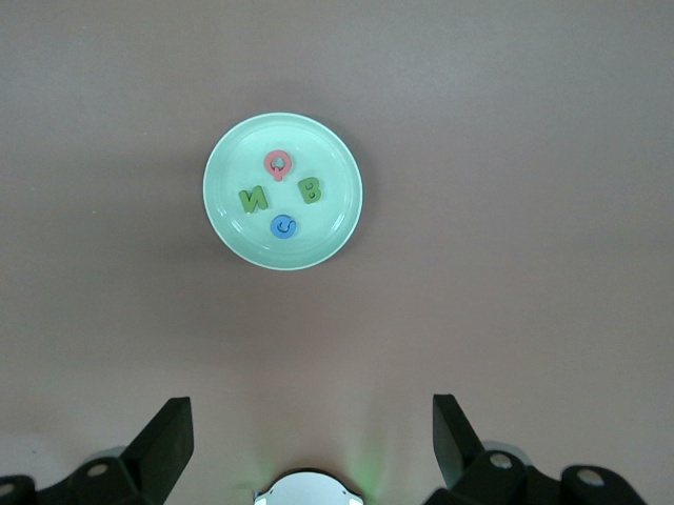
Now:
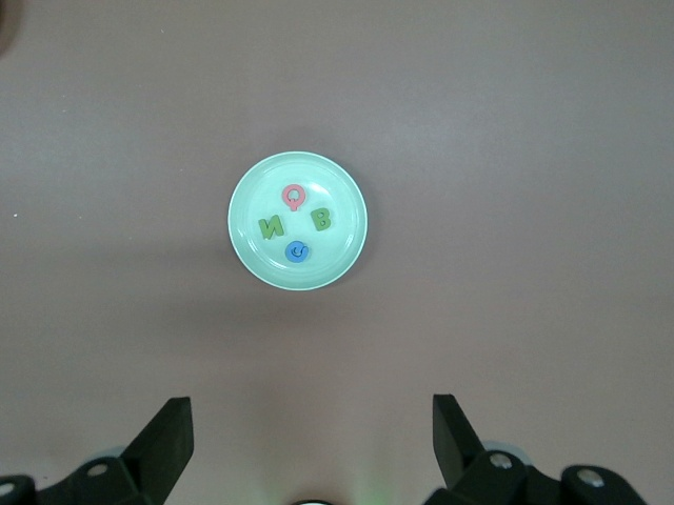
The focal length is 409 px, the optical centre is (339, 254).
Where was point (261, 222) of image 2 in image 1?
[242, 194]
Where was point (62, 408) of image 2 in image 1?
[42, 388]
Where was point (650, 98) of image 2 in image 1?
out of view
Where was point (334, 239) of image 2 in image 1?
[325, 212]
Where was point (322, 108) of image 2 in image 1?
[309, 58]
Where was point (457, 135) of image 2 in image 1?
[469, 91]
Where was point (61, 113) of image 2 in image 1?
out of view
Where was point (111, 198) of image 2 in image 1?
[66, 166]
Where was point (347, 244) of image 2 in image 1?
[340, 218]
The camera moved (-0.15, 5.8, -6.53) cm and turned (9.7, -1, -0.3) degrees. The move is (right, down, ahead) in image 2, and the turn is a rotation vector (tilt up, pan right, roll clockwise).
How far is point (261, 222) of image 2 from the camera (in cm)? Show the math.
Match in image 1: (242, 194)
Lens distortion: small
Corrected for the turn = (242, 194) rotated by (-9.7, 1, 0.3) degrees = (251, 263)
Shift in y = 263 - 222 = 41 px
Pixels from centre = 263 - 254 = 9 px
Depth = (focal length * move down - pixels from centre * move ahead) / shift = (409 * 5.8 - 9 * (-6.53)) / 41 = (2372.2 - (-58.77)) / 41 = 2430.97 / 41 = 59.3 cm
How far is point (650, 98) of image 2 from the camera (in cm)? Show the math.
Match in image 1: out of view, so can't triangulate
Depth by eye ~ 56.2 cm
